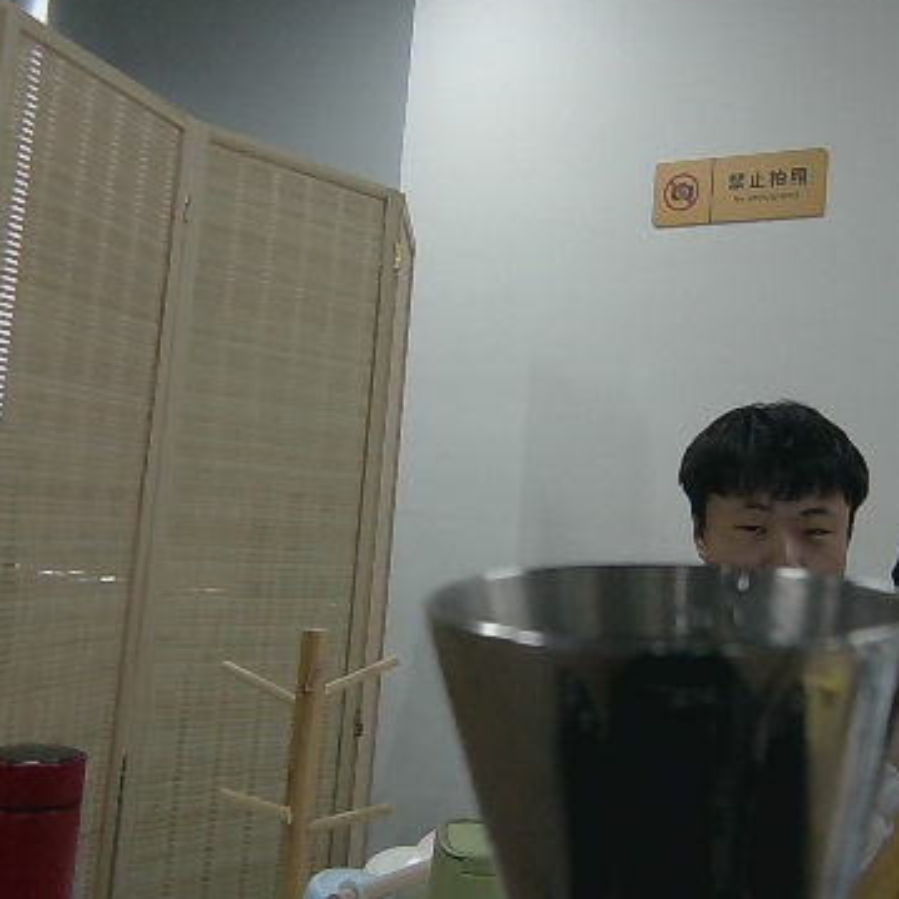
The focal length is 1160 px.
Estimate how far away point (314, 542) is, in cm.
184.9
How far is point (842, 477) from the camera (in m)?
1.17
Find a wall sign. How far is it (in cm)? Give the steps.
Position in the image: (782, 184)
Edge pixels: (655, 193), (825, 182)
Span in pixels = √((825 - 655)² + (193 - 182)²) = 170 px
Real span ≈ 38.4 cm
Distance = focal length · real span / span in pixels = 1160 · 38.4 / 170 = 262.0 cm
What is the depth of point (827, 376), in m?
2.40
